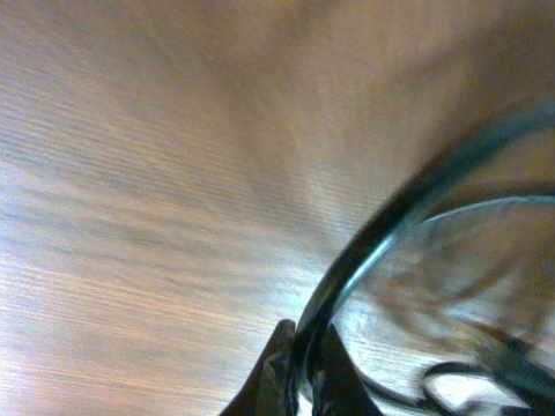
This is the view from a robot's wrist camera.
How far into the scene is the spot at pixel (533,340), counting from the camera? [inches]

around 7.6 inches

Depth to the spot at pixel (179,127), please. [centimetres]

around 13.2 centimetres

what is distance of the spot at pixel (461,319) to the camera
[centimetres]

around 18.1 centimetres

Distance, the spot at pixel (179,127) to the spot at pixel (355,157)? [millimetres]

around 64 millimetres

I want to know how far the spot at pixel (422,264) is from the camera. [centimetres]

around 16.5 centimetres

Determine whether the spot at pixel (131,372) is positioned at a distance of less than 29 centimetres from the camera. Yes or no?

yes

